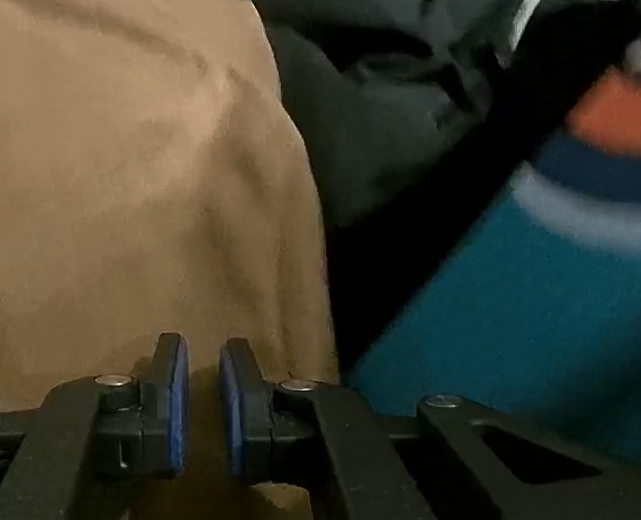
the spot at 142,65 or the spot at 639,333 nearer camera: spot at 639,333
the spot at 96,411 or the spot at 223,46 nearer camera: spot at 96,411
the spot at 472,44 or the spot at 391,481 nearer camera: spot at 391,481
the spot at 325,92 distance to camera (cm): 29.3
